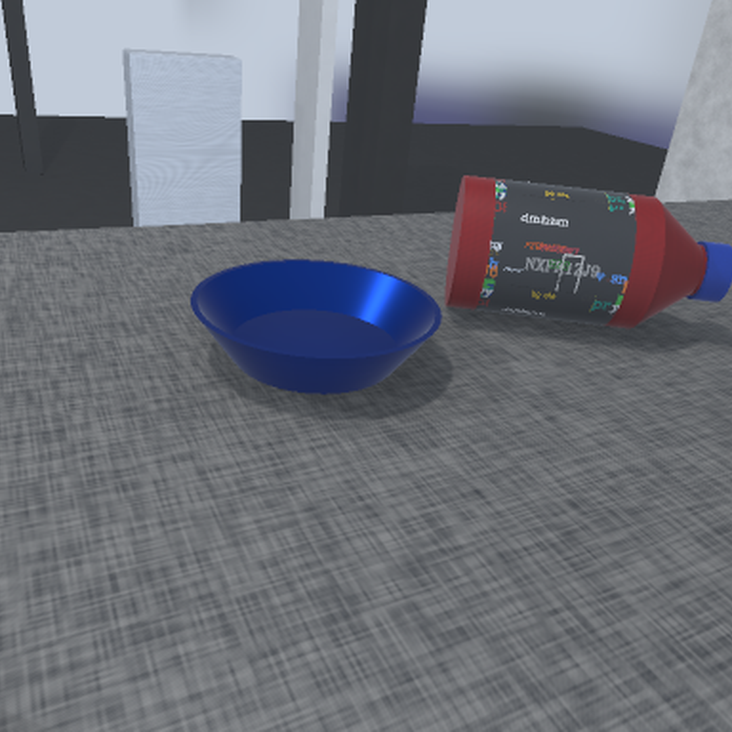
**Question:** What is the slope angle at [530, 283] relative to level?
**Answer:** 79°

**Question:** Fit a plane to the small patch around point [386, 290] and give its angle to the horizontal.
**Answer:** 56°

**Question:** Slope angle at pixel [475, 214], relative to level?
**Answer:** 49°

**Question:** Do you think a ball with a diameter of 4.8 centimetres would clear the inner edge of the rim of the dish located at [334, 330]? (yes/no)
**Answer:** yes

